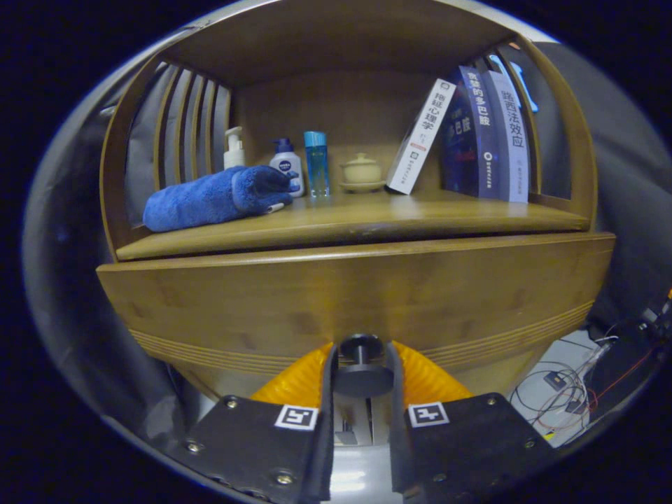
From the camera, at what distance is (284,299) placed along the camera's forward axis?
0.138 m

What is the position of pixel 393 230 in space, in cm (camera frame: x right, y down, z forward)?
(3.6, -1.6, 14.1)

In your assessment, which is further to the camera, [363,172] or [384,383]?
[363,172]

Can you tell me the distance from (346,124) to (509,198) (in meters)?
0.360

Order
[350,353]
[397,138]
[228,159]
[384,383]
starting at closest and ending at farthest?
[384,383], [350,353], [228,159], [397,138]

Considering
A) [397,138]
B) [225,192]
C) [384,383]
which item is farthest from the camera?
[397,138]

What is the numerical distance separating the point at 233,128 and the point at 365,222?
15.28 inches

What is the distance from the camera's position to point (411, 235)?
0.141 metres

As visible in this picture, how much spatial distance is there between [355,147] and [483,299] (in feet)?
1.397

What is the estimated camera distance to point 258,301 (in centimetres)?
14.0

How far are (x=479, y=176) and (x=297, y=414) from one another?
0.344 m

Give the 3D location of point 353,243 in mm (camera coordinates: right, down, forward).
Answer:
(11, -6, 145)

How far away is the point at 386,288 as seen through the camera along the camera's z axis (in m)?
0.131

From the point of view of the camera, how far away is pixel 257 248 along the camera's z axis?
15.5 centimetres

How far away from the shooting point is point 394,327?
140 mm

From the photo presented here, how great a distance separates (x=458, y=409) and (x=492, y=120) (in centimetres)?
37.2

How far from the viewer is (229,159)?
0.362 meters

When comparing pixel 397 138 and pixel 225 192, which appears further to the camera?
pixel 397 138

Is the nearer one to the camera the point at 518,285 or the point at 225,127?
the point at 518,285

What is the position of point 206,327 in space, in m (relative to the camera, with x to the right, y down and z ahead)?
(-0.105, 0.066, 0.152)

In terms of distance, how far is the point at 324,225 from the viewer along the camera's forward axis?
0.484 feet

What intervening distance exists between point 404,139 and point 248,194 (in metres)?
0.345

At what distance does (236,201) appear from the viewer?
0.672 ft
